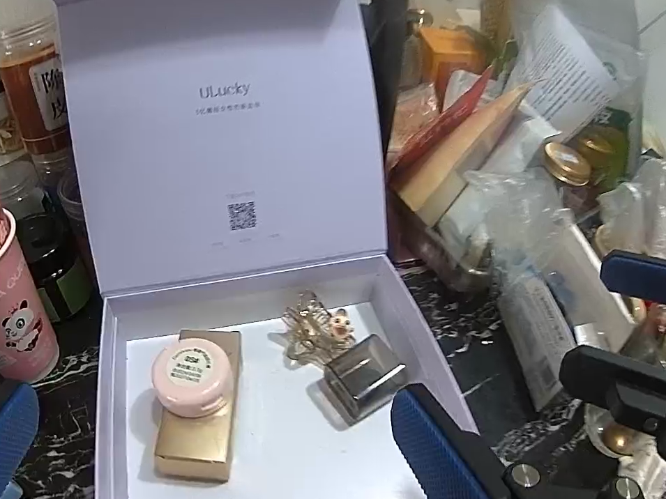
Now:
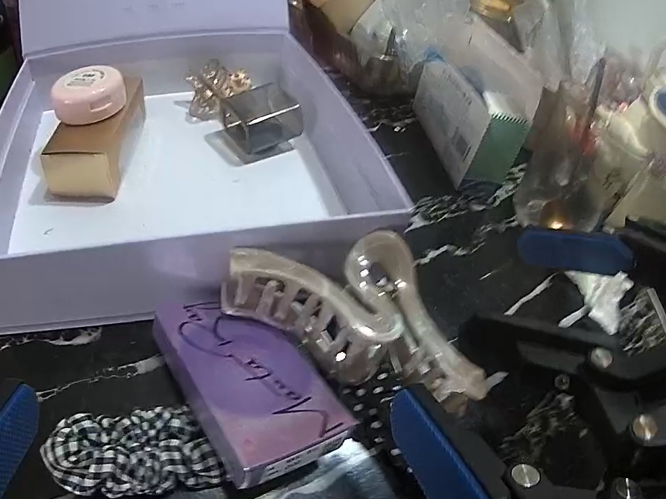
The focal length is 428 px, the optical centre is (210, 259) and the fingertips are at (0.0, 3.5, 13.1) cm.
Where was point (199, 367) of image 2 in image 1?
out of view
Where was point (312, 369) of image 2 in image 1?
out of view
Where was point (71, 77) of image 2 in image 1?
[172, 361]
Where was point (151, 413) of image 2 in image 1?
out of view
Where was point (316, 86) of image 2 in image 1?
[414, 327]
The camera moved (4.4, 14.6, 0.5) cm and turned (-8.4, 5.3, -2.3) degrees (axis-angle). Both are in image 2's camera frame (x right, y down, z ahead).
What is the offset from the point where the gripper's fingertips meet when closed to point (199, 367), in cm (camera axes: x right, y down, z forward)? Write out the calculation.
Match in image 1: out of view, so can't triangulate
Depth by eye ≈ 16.7 cm
Right of the camera = (x - centre x) · depth / focal length = (199 - 210) · 16.7 / 428 = -0.4 cm
Down from the camera = (y - centre y) · depth / focal length = (367 - 259) · 16.7 / 428 = 4.2 cm
Offset = (right, down, depth) - fingertips = (-0.4, 4.2, 16.7) - (0.0, 3.5, 13.1) = (-0.4, 0.7, 3.6) cm
Between the fingers? no
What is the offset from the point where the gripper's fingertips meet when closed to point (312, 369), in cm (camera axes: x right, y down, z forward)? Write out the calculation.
Match in image 1: out of view, so can't triangulate
Depth by eye ≈ 16.9 cm
Right of the camera ≈ 4.2 cm
Down from the camera ≈ 4.5 cm
Offset = (right, down, depth) - fingertips = (4.2, 4.5, 16.9) - (0.0, 3.5, 13.1) = (4.2, 1.0, 3.8) cm
Between the fingers? no
